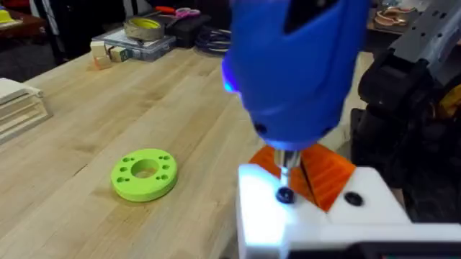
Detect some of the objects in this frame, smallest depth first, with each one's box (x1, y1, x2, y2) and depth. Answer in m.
1. lime green plastic disc: [111, 149, 177, 202]; 0.378 m
2. small wooden block: [90, 41, 107, 58]; 0.625 m
3. small wooden block: [94, 55, 112, 69]; 0.645 m
4. small wooden block: [110, 47, 133, 63]; 0.676 m
5. clear plastic box: [93, 28, 176, 62]; 0.677 m
6. tape roll: [124, 17, 165, 41]; 0.689 m
7. coiled black cable: [195, 26, 231, 56]; 0.823 m
8. pink scissors: [175, 7, 201, 19]; 0.836 m
9. orange plastic part: [155, 6, 176, 14]; 0.861 m

